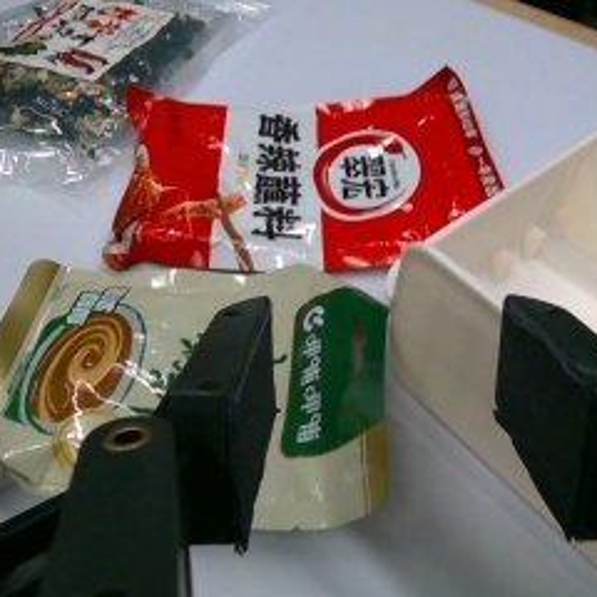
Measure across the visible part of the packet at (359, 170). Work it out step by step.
Real span ≈ 19.8 cm
Opposite edges: (131, 185), (491, 162)
Apparent span = √((491 − 131)² + (185 − 162)²) = 361 px
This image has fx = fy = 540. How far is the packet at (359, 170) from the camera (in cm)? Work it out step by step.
Depth = focal length × real span / apparent span = 540 × 19.8 / 361 = 29.6 cm
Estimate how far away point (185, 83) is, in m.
0.39
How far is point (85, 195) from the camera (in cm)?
31.4
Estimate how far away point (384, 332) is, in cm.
20.9
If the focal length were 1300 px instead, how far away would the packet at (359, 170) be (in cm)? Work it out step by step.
Depth = focal length × real span / apparent span = 1300 × 19.8 / 361 = 71.3 cm
